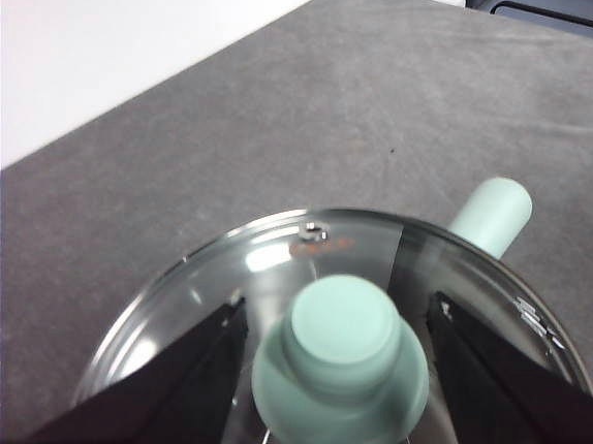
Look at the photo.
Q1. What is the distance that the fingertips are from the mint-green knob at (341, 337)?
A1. 1.0 cm

